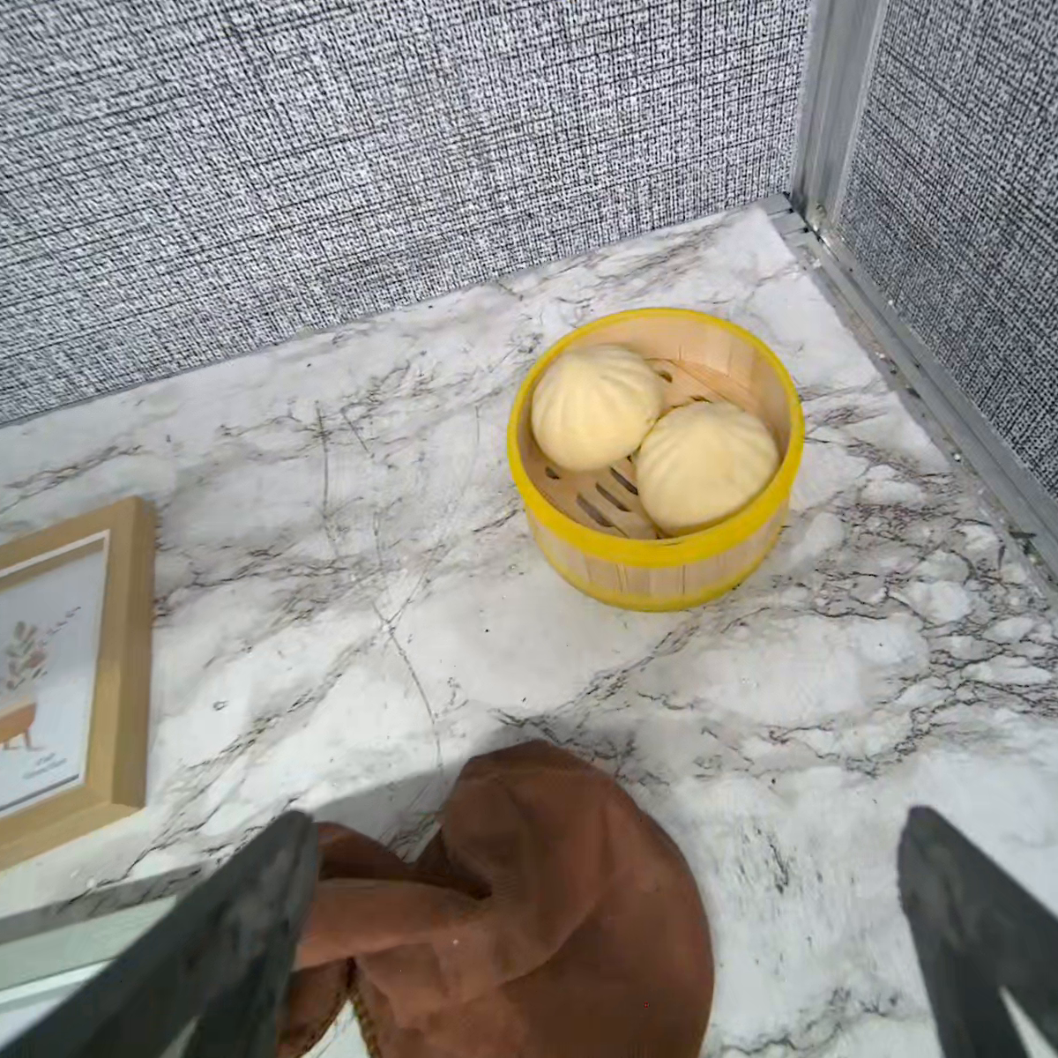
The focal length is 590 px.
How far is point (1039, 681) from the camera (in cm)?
29.8
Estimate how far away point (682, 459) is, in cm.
30.7
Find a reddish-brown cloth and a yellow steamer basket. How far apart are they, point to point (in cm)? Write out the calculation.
Reddish-brown cloth: at (550, 898), depth ≈ 22.8 cm
Yellow steamer basket: at (651, 569), depth ≈ 29.3 cm
Gap across the image ≈ 12.1 cm
Depth gap = 29.3 − 22.8 = 6.5 cm
Total distance = √(gap across the image² + depth gap²) = √(12.1² + 6.5²) = 13.7 cm
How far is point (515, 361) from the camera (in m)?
0.456
